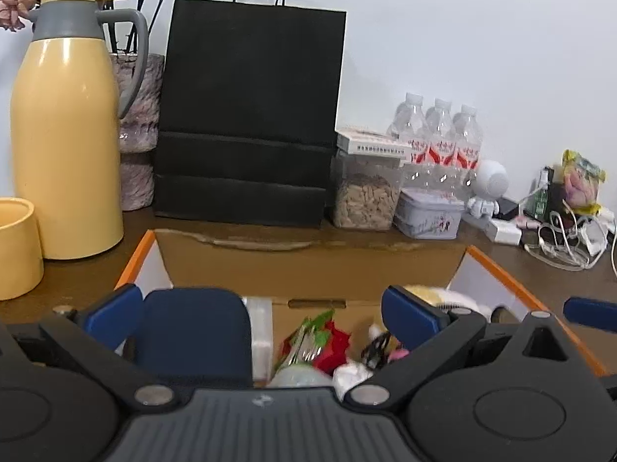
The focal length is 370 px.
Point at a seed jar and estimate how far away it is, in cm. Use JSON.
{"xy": [366, 195], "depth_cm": 53.9}
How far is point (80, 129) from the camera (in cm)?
34.9
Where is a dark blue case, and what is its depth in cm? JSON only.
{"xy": [195, 330], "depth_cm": 20.7}
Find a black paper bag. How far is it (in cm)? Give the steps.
Pixel: (248, 121)
Edge pixels: (160, 106), (335, 121)
Size in pixels = sqrt((335 - 160)^2 + (121 - 106)^2) = 176 px
Real size ≈ 25.0 cm
Distance = focal length * real size / size in pixels = 370 * 25.0 / 176 = 52.6 cm
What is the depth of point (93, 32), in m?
0.34
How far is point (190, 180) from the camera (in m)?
0.53
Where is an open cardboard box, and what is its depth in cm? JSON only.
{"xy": [312, 265], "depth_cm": 33.8}
